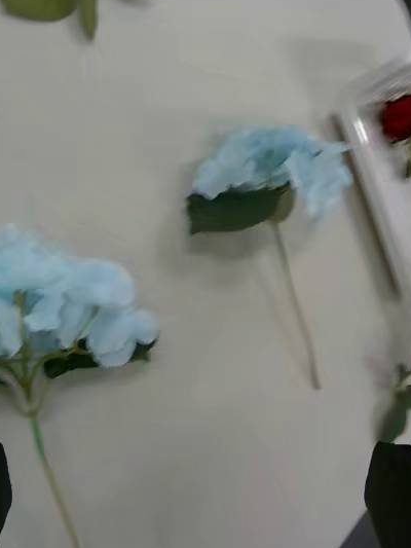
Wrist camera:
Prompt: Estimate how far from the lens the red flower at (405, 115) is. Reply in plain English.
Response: The distance between the lens and the red flower at (405, 115) is 61.7 cm.

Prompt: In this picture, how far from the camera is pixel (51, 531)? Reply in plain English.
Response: The range from the camera to pixel (51, 531) is 29.3 cm.

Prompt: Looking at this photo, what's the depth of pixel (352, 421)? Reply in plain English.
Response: The camera's distance to pixel (352, 421) comes out to 51.8 cm.

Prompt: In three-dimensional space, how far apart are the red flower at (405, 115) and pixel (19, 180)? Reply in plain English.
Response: The estimated distance from pixel (19, 180) to the red flower at (405, 115) is 57.4 cm.

